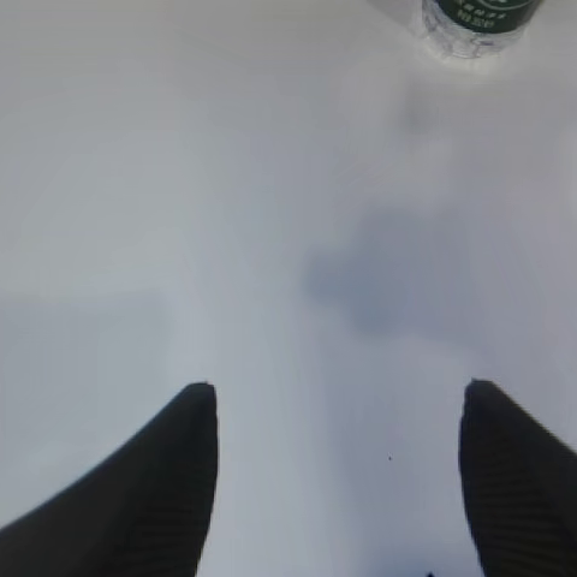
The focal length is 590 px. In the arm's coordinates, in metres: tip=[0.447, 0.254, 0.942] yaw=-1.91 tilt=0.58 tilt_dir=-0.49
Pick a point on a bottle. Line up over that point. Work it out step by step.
Bottle: at (468, 29)
Where the gripper would land: (299, 406)
Gap right in the image ≈ 0.081 m
Gap up in the image ≈ 0.188 m
Image right, in the arm's axes = (cos(yaw), sin(yaw)) = (cos(-1.91), sin(-1.91)) = (-0.333, -0.943)
Image up, in the arm's axes = (-sin(yaw), cos(yaw)) = (0.943, -0.333)
Move = gap right · image right + gap up · image up = 0.081 · (-0.333, -0.943) + 0.188 · (0.943, -0.333) = (0.150, -0.139) m
Goal = tip + move = (0.447, 0.254) + (0.150, -0.139) = (0.597, 0.115) m
Distance to move = √(0.150² + (-0.139)²) = 0.205 m
Lined up to begin with (within 0.02 m)? 0.205 ≥ 0.02, so no
